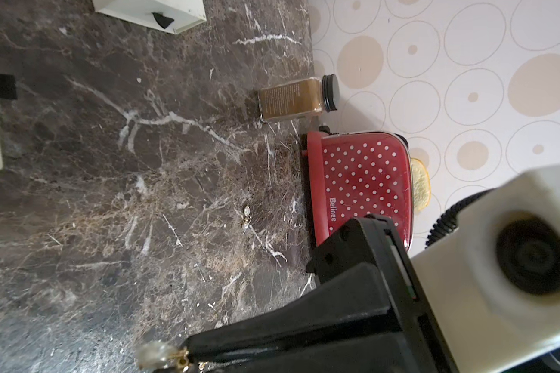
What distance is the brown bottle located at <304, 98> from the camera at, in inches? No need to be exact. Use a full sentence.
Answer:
The depth of the brown bottle located at <304, 98> is 15 inches.
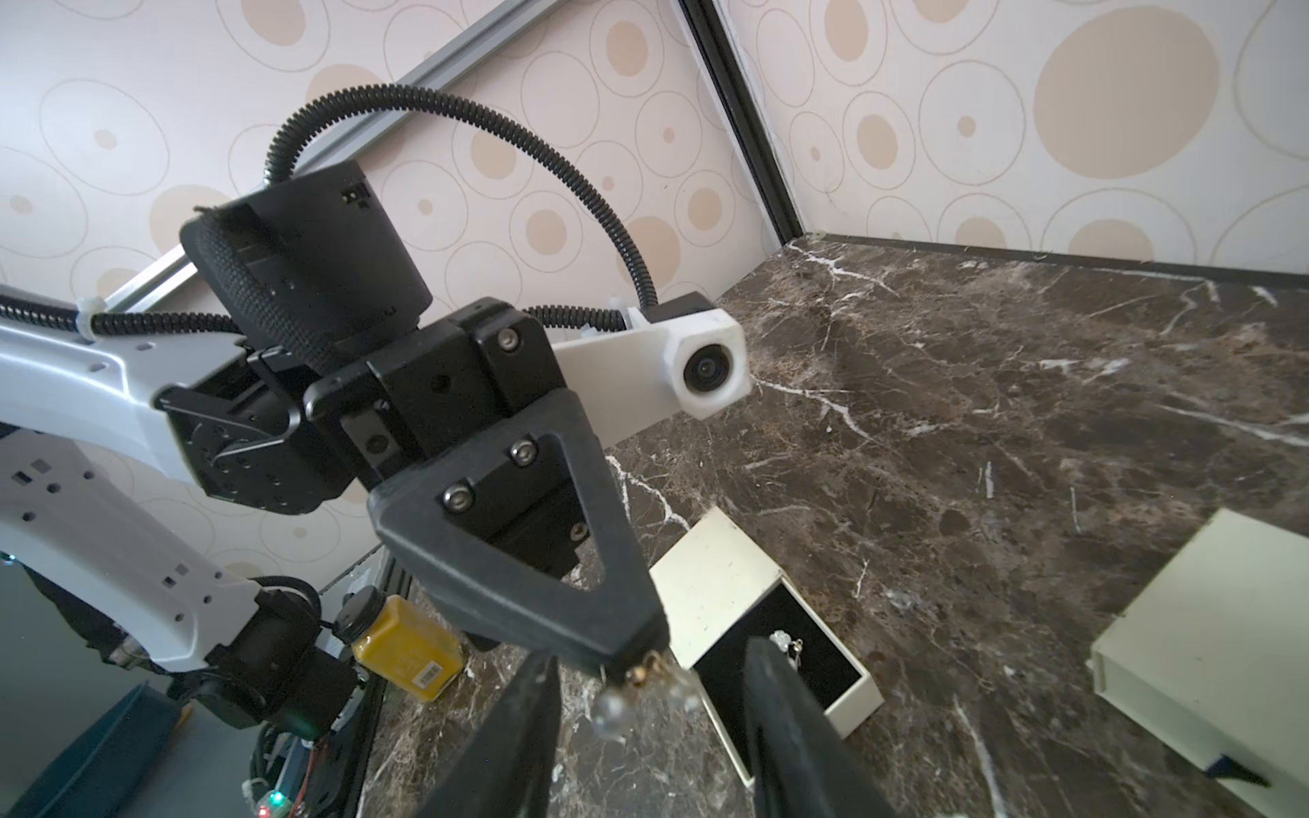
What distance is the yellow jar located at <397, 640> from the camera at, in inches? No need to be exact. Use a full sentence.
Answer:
The depth of the yellow jar located at <397, 640> is 15 inches.
